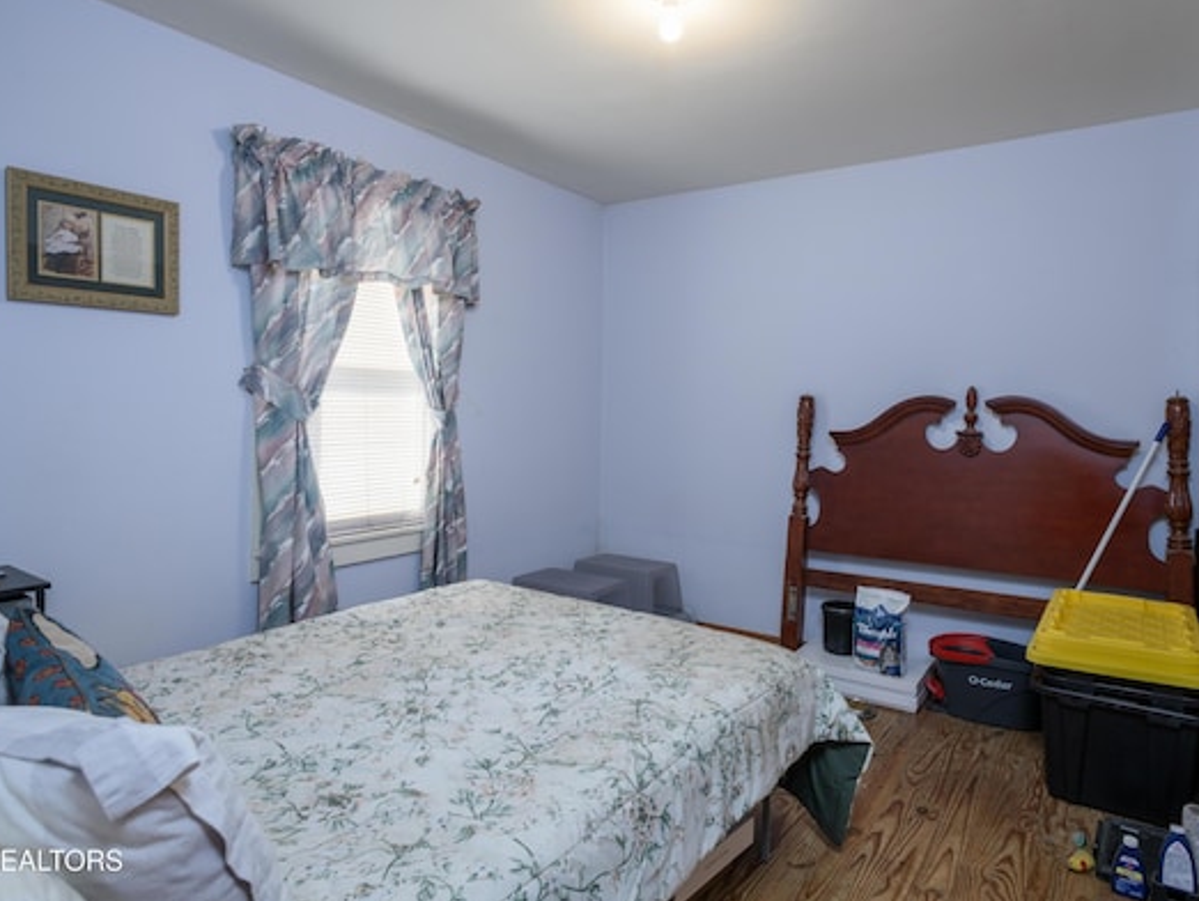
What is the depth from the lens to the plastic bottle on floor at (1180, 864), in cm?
175.0
